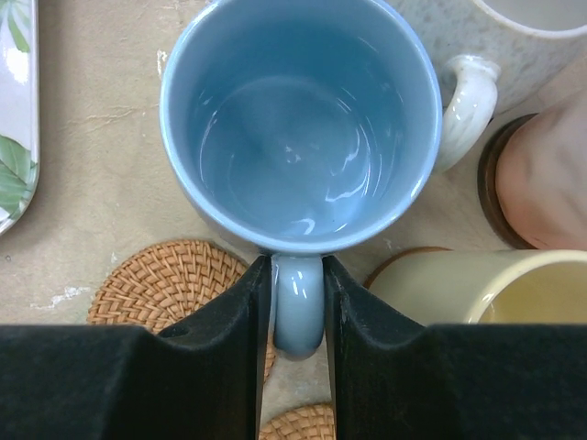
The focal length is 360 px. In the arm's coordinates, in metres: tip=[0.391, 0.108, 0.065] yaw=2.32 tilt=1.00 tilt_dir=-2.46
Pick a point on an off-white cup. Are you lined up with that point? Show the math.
Off-white cup: at (441, 286)
Spot straight below the gripper: (296, 263)
Gap right in the image ≈ 0.049 m
Gap up in the image ≈ -0.009 m
Image right, in the arm's axes = (cos(yaw), sin(yaw)) = (cos(2.32), sin(2.32)) = (-0.681, 0.732)
Image up, in the arm's axes = (-sin(yaw), cos(yaw)) = (-0.732, -0.681)
Move = gap right × image right + gap up × image up = 0.049 × (-0.681, 0.732) + (-0.009) × (-0.732, -0.681) = (-0.027, 0.042) m
Target = tip + move = (0.391, 0.108) + (-0.027, 0.042) = (0.364, 0.150) m
Distance to move = √((-0.027)² + 0.042²) = 0.050 m
Lined up (within 0.02 m)? 0.050 ≥ 0.02, so no
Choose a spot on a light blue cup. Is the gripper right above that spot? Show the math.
Light blue cup: at (303, 112)
Spot straight below the gripper: (296, 263)
Gap right in the image ≈ 0.006 m
Gap up in the image ≈ 0.075 m
Image right, in the arm's axes = (cos(yaw), sin(yaw)) = (cos(2.32), sin(2.32)) = (-0.681, 0.732)
Image up, in the arm's axes = (-sin(yaw), cos(yaw)) = (-0.732, -0.681)
Move = gap right × image right + gap up × image up = 0.006 × (-0.681, 0.732) + 0.075 × (-0.732, -0.681) = (-0.059, -0.047) m
Target = tip + move = (0.391, 0.108) + (-0.059, -0.047) = (0.332, 0.061) m
Distance to move = √((-0.059)² + (-0.047)²) = 0.075 m
Lined up (within 0.02 m)? 0.075 ≥ 0.02, so no
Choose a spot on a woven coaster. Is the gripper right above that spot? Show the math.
Woven coaster: at (168, 280)
Spot straight below the gripper: (296, 263)
Gap right in the image ≈ -0.063 m
Gap up in the image ≈ -0.009 m
Image right, in the arm's axes = (cos(yaw), sin(yaw)) = (cos(2.32), sin(2.32)) = (-0.681, 0.732)
Image up, in the arm's axes = (-sin(yaw), cos(yaw)) = (-0.732, -0.681)
Move = gap right × image right + gap up × image up = -0.063 × (-0.681, 0.732) + (-0.009) × (-0.732, -0.681) = (0.049, -0.040) m
Target = tip + move = (0.391, 0.108) + (0.049, -0.040) = (0.440, 0.068) m
Distance to move = √(0.049² + (-0.040)²) = 0.063 m
Lined up (within 0.02 m)? 0.063 ≥ 0.02, so no
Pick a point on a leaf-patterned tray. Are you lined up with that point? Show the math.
Leaf-patterned tray: at (19, 48)
Spot straight below the gripper: (296, 263)
Gap right in the image ≈ -0.143 m
Gap up in the image ≈ 0.114 m
Image right, in the arm's axes = (cos(yaw), sin(yaw)) = (cos(2.32), sin(2.32)) = (-0.681, 0.732)
Image up, in the arm's axes = (-sin(yaw), cos(yaw)) = (-0.732, -0.681)
Move = gap right × image right + gap up × image up = -0.143 × (-0.681, 0.732) + 0.114 × (-0.732, -0.681) = (0.014, -0.182) m
Target = tip + move = (0.391, 0.108) + (0.014, -0.182) = (0.405, -0.074) m
Distance to move = √(0.014² + (-0.182)²) = 0.183 m
Lined up (within 0.02 m)? 0.183 ≥ 0.02, so no
